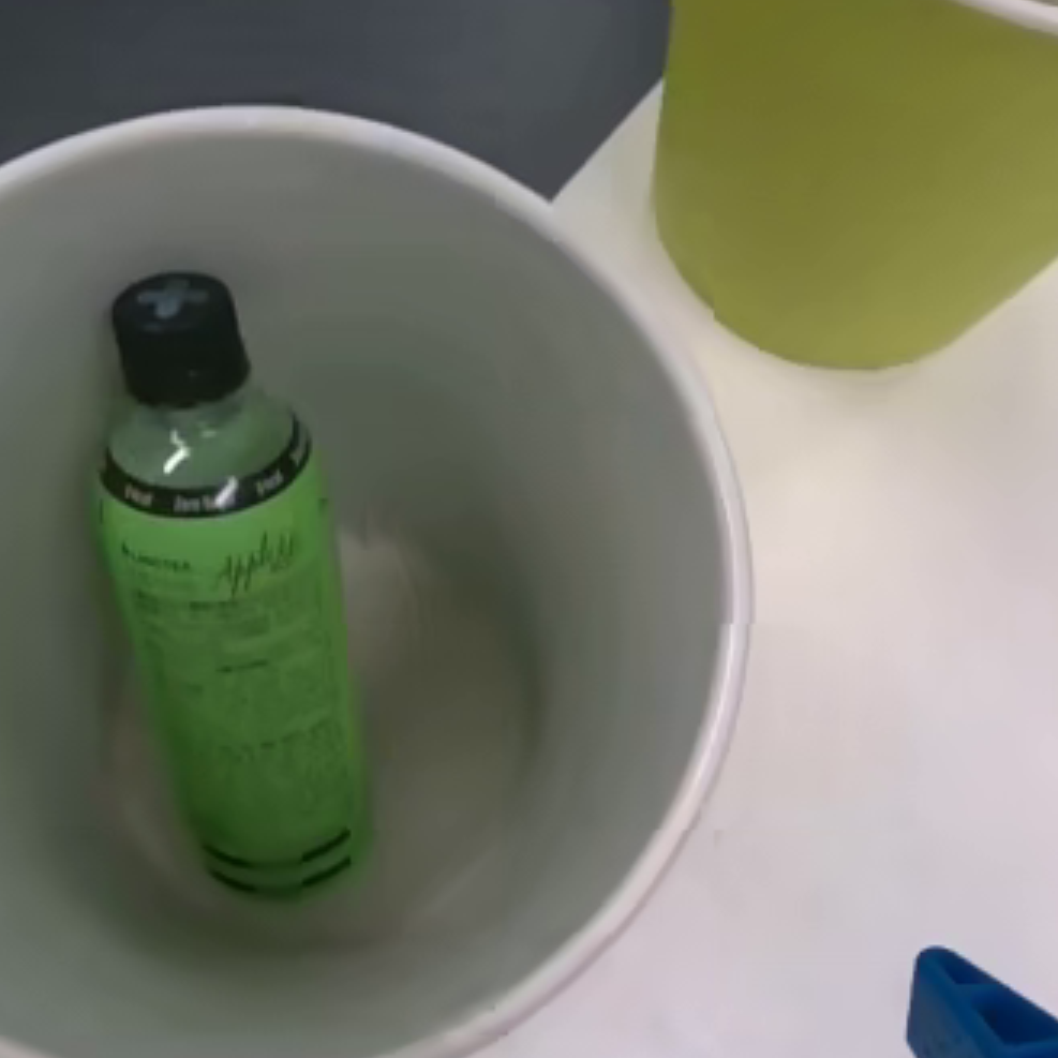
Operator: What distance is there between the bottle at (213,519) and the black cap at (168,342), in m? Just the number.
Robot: 0.045
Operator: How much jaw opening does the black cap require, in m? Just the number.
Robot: 0.029
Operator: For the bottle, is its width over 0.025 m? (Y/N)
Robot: Y
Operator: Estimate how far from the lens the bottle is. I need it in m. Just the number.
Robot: 0.319
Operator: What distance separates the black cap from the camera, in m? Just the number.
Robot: 0.302
